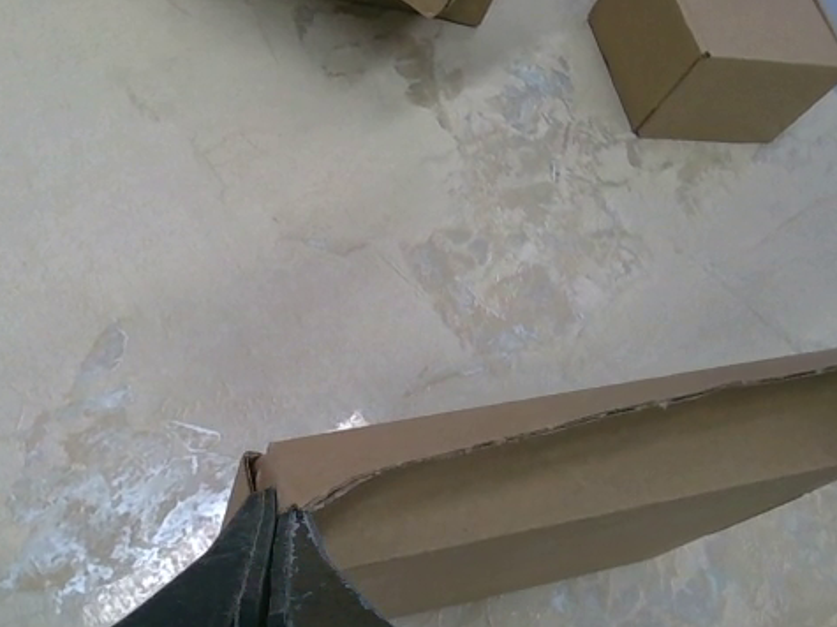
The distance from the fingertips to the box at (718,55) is 386 millimeters.
